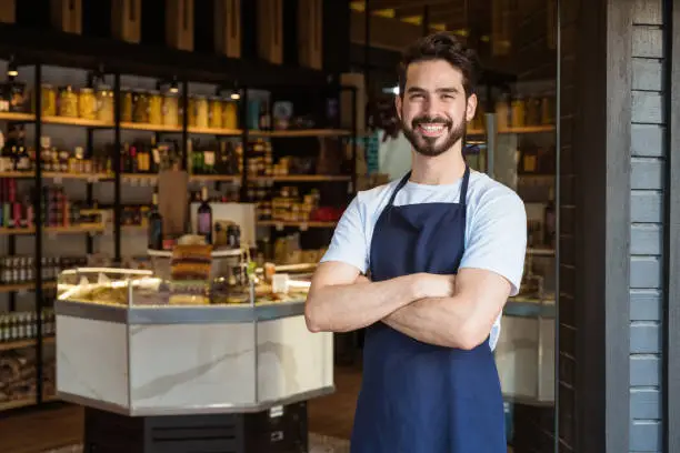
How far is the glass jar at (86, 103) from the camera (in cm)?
798.0
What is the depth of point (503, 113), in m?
3.666
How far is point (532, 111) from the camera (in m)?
3.482
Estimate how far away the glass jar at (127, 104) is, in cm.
834.4
